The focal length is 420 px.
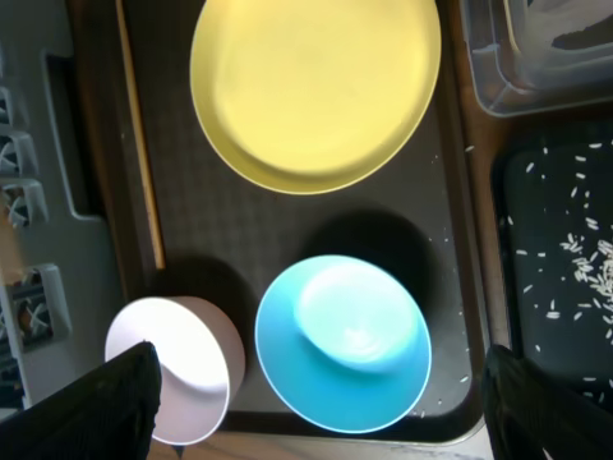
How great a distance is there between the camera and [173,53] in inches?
13.66

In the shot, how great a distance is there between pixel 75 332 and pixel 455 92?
35.1 centimetres

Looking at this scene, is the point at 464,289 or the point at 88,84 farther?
the point at 88,84

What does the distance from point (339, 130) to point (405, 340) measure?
15.7cm

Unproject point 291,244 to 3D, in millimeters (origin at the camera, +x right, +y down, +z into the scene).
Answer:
(-11, 11, 326)

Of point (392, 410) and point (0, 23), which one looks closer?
point (392, 410)

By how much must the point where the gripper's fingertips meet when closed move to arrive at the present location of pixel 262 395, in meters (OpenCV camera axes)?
(-0.039, 0.105, 0.255)

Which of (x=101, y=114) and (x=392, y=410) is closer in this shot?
(x=392, y=410)

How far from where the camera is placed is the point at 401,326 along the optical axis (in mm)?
292

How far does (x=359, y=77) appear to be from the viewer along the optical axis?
29.1 cm

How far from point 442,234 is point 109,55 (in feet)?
1.067

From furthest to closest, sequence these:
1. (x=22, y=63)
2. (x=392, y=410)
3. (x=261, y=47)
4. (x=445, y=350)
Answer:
(x=22, y=63) > (x=261, y=47) > (x=445, y=350) > (x=392, y=410)

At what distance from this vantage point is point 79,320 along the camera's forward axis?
356 mm

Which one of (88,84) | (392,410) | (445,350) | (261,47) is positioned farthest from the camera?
(88,84)

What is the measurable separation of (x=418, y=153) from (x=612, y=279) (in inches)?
5.63

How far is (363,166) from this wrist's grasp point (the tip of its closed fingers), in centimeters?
21.5

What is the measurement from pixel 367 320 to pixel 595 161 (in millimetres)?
180

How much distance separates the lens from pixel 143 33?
0.355m

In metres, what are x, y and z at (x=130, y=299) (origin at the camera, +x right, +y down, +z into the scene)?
(-0.163, 0.065, 0.389)

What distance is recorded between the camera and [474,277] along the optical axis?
0.915 ft

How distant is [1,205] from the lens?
316 millimetres

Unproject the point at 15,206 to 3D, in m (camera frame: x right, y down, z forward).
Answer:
(-0.227, -0.018, 0.326)

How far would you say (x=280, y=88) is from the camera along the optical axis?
0.313 m

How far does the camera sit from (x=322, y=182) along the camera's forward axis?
303 mm

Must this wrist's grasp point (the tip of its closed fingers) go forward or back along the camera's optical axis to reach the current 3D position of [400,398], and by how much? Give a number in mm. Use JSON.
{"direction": "forward", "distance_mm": 177}

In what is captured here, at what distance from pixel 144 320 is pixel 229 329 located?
73 mm

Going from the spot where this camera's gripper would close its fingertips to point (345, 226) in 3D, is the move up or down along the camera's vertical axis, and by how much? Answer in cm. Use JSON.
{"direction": "up", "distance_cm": 3.7}
